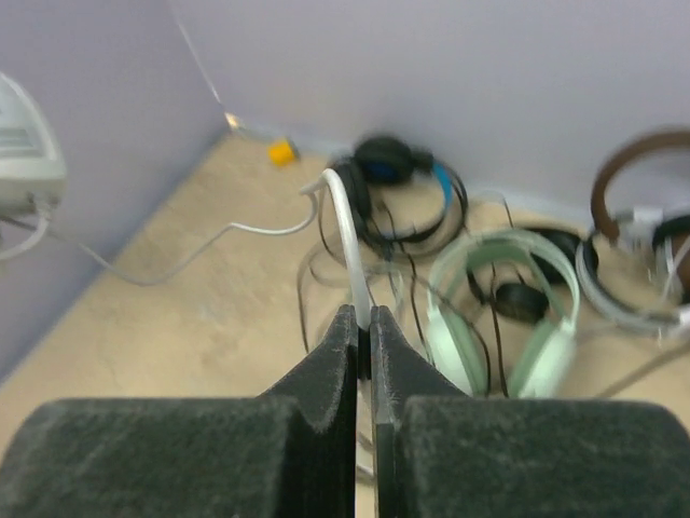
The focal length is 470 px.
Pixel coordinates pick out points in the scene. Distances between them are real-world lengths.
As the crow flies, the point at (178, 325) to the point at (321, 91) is 17 inches.
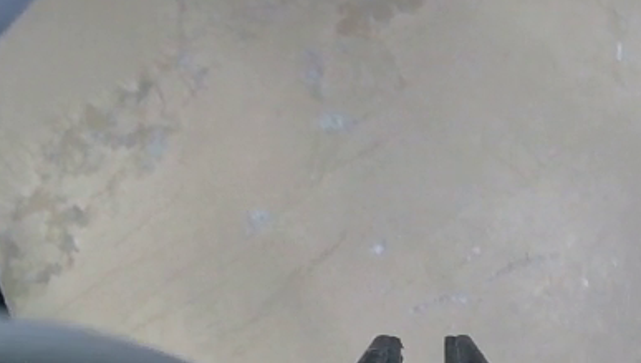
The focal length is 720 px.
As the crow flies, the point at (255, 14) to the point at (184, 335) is 8 inches.
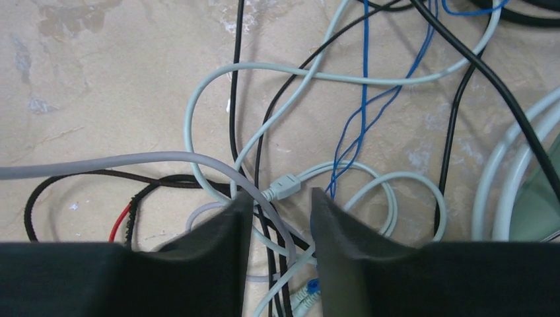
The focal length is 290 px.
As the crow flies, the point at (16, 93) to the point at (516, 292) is 13 inches.
